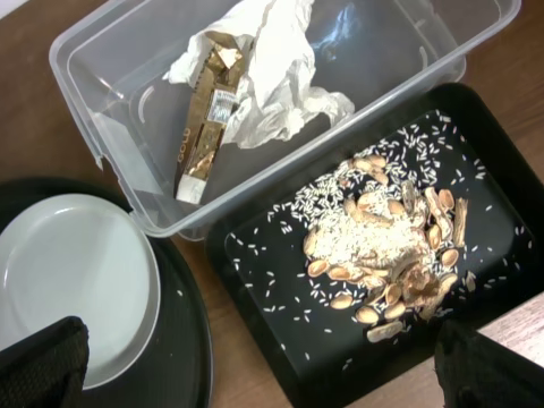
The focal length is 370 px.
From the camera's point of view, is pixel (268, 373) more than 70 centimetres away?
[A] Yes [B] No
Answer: [B]
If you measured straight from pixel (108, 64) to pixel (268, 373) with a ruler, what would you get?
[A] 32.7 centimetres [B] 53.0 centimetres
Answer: [A]
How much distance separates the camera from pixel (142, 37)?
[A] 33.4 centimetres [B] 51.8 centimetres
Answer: [A]
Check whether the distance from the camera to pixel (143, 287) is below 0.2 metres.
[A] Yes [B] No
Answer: [B]
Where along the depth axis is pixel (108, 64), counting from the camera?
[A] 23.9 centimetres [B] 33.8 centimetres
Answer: [B]
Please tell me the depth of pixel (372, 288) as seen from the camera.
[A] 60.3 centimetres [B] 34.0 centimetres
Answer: [B]
